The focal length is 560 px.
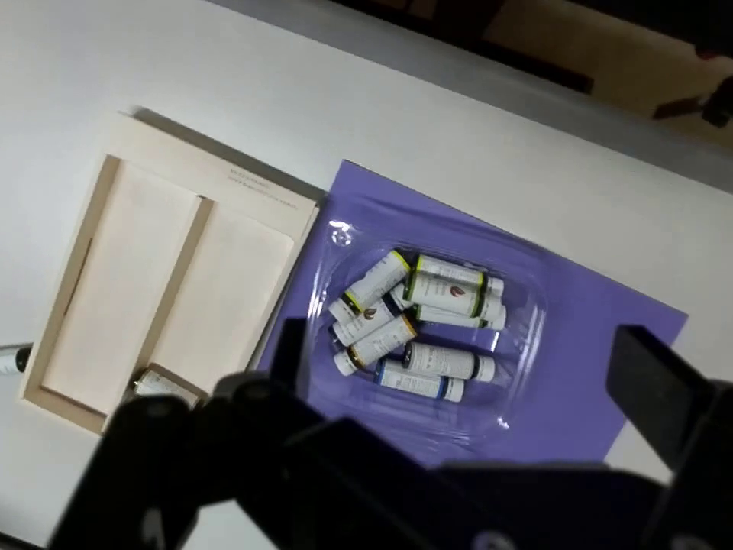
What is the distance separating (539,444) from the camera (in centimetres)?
53.1

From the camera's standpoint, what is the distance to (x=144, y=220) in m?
0.49

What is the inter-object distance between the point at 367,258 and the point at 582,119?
21.4 cm

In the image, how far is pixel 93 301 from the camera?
0.51m

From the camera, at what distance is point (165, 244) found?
498 millimetres

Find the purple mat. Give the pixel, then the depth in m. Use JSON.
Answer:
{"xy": [598, 325], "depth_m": 0.505}

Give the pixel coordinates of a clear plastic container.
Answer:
(528, 344)

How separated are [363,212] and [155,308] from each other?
0.20m

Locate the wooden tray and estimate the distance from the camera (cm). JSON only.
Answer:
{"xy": [190, 166], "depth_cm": 46.2}

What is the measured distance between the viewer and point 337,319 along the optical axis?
0.47 metres

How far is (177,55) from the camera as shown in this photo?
471 millimetres

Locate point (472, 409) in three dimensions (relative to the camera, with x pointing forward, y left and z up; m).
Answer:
(0.524, -0.098, -0.125)

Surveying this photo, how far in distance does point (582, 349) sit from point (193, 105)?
0.41 metres

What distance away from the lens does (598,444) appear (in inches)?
20.86

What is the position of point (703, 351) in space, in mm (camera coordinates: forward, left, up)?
(507, -301, -68)

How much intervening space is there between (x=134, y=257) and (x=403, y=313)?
248 millimetres

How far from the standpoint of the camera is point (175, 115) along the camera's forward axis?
48.1 cm
